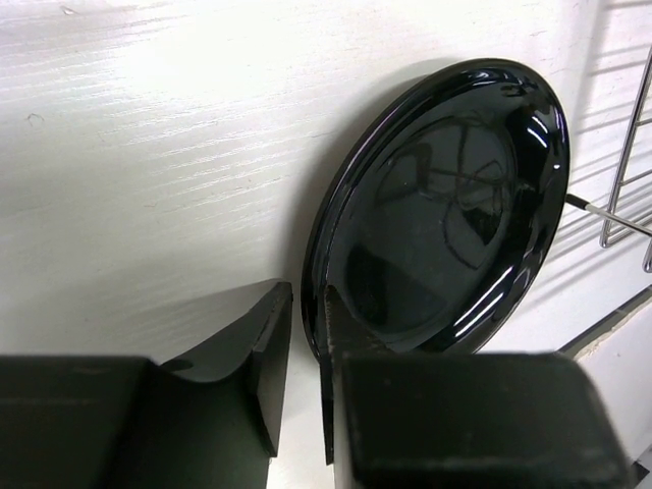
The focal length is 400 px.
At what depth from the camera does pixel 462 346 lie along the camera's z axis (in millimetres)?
214

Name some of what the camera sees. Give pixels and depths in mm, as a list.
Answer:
- white table (153,153): 112 mm
- glossy black round plate (448,204): 178 mm

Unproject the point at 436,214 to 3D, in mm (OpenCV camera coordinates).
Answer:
(52, -15, 177)

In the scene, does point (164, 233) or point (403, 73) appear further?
point (403, 73)

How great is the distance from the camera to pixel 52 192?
104 millimetres

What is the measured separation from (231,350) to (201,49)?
8.0cm

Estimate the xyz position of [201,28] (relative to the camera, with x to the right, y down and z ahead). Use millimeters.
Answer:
(-31, -59, 106)

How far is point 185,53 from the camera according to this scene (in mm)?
107

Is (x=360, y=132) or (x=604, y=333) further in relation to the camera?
(x=604, y=333)

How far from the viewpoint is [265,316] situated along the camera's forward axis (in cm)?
12.2

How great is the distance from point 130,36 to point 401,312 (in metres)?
0.152

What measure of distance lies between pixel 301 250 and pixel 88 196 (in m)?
0.073

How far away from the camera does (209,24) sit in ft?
0.350

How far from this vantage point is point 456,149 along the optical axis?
0.551 feet

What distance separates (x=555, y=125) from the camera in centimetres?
18.2

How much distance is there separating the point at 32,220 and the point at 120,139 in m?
0.031

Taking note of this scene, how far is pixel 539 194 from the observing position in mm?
200
